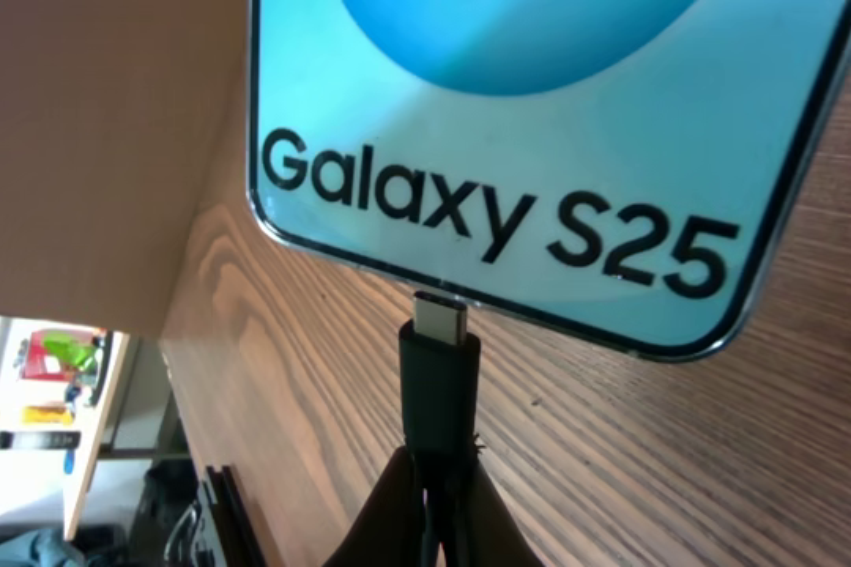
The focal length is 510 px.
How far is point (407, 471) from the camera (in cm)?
7.9
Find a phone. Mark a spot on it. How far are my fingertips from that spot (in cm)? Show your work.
Where the fingertips would meet: at (435, 469), depth ≈ 9.5 cm
Phone: at (538, 155), depth ≈ 5.7 cm
Ahead = object depth − fingertip depth = 5.7 − 9.5 = -3.8 cm
Right of the fingertips ≈ 1.1 cm
Down from the fingertips ≈ -4.9 cm
Straight-line distance = √(ahead² + right² + down²) = √((-3.8)² + 1.1² + (-4.9)²) = 6.3 cm
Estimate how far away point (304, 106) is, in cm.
6.7
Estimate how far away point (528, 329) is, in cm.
20.6
